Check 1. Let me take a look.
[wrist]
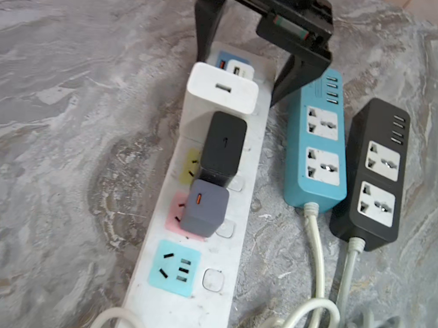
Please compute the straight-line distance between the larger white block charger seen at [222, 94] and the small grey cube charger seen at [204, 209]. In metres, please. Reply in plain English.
They're about 0.084 m apart.
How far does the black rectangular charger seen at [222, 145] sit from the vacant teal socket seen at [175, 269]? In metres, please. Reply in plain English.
It comes to 0.095 m.
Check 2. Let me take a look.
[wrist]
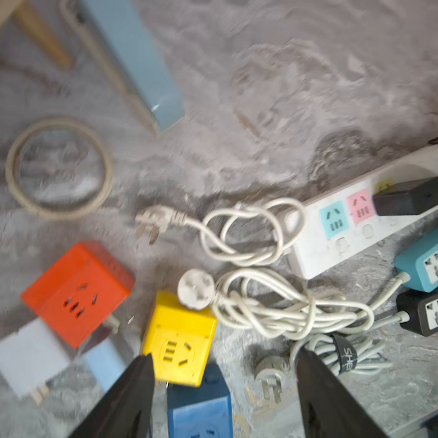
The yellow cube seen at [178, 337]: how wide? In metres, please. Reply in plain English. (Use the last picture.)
It's about 0.060 m across.
